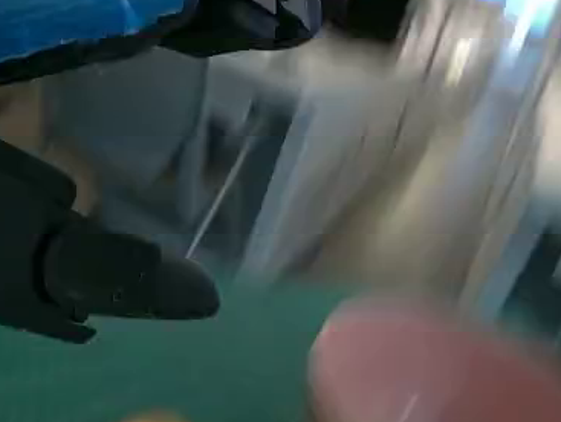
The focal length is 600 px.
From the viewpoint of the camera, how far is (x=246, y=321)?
18.90 inches

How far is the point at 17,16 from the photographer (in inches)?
2.22

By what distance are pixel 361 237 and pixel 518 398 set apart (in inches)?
57.76

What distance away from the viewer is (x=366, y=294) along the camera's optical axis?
58.5cm

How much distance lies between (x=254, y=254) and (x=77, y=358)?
1.181 meters

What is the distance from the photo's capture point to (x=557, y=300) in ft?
3.825

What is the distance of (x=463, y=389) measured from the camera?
0.417 m

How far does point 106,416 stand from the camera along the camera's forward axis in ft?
1.130

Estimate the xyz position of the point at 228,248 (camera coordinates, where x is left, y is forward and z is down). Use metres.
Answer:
(0.141, 1.589, 0.098)

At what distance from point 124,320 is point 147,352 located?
0.035 metres

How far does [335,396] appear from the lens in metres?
0.314

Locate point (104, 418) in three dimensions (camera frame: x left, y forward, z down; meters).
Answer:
(0.103, 0.344, 0.121)

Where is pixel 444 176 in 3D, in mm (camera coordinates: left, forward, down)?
(-651, 2533, -142)

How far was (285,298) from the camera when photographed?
528 mm

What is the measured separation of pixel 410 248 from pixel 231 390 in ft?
5.112

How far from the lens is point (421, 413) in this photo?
0.414 meters
